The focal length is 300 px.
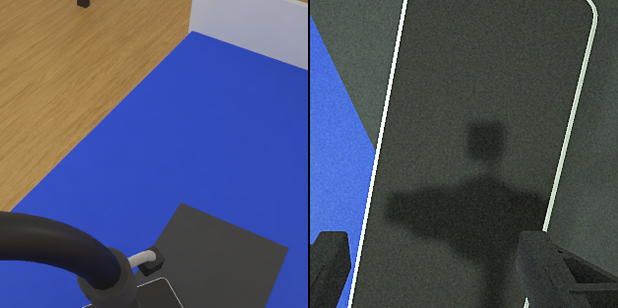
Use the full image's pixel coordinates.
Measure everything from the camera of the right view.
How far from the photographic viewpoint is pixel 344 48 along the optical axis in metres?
0.125

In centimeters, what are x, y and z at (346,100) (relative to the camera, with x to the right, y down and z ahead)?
(-5.2, -2.3, 12.7)

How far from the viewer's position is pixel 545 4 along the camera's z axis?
0.112 metres

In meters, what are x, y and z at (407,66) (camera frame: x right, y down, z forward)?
(-0.022, -0.034, 0.116)

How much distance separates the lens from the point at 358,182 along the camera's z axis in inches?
5.04

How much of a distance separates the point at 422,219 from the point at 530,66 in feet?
0.238

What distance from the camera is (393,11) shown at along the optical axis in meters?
0.123

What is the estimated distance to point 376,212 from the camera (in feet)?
0.390

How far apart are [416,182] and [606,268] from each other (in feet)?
0.275

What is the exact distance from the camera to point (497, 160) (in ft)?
0.377

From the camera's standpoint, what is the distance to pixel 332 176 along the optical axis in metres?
0.129

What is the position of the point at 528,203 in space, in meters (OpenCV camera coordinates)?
(0.025, 0.019, 0.115)

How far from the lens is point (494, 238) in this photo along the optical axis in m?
0.116

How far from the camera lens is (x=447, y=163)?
0.116 meters
